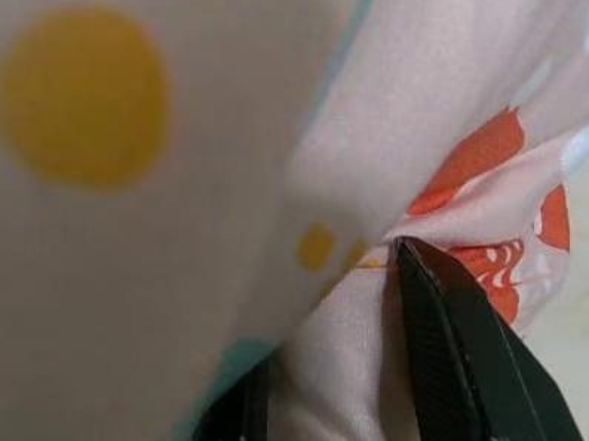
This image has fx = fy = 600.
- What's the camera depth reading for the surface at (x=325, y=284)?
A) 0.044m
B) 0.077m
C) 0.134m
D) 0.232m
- B) 0.077m
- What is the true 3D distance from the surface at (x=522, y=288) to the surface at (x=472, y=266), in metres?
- 0.018m
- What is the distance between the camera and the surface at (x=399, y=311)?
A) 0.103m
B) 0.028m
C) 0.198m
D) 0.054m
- A) 0.103m
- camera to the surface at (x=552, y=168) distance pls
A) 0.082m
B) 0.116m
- B) 0.116m
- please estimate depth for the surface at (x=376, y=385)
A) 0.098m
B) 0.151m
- A) 0.098m
